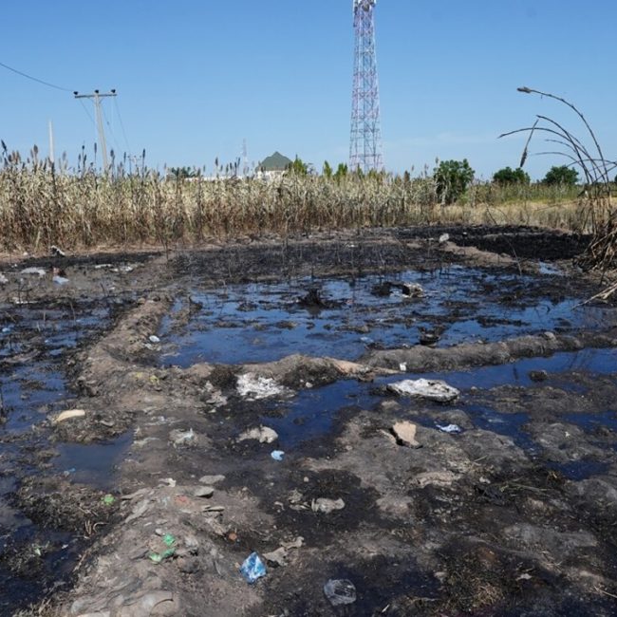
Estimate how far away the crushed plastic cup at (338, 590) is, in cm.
195.1
